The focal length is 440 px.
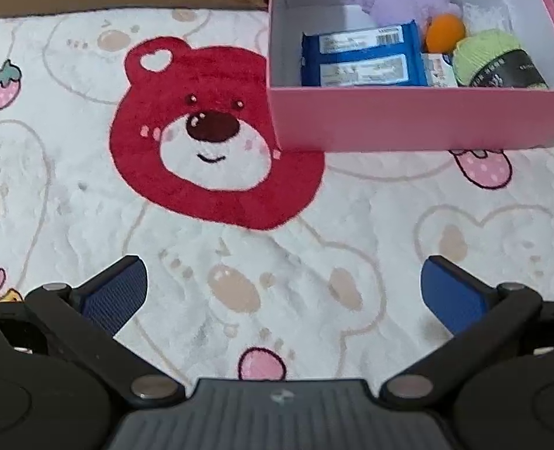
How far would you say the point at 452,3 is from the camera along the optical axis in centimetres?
41.6

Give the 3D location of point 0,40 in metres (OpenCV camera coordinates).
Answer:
(-0.402, -0.249, 0.493)

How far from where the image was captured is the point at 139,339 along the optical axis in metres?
0.343

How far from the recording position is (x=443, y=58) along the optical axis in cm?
41.1

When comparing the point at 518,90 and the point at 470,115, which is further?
the point at 470,115

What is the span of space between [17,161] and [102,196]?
0.128m

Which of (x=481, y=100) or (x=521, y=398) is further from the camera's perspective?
(x=481, y=100)

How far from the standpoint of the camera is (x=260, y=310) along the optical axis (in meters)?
0.355

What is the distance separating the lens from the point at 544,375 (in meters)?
0.058

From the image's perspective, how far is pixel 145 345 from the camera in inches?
13.44

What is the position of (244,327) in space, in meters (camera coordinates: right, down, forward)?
(-0.026, 0.084, 0.350)

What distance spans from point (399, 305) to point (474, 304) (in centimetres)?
25.3

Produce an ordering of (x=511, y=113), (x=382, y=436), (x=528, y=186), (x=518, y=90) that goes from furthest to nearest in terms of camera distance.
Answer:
1. (x=528, y=186)
2. (x=511, y=113)
3. (x=518, y=90)
4. (x=382, y=436)

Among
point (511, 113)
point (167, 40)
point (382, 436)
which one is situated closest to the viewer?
point (382, 436)

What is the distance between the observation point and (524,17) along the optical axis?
1.270 ft

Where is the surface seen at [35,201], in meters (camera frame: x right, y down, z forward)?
(-0.247, -0.016, 0.400)

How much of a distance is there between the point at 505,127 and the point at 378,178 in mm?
130

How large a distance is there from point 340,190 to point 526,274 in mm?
191

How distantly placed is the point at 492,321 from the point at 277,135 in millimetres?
325

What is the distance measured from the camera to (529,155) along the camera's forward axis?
39.0 cm

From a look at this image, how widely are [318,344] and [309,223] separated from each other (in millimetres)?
107

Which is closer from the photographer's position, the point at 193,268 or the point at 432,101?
the point at 432,101

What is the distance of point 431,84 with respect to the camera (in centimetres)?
40.5
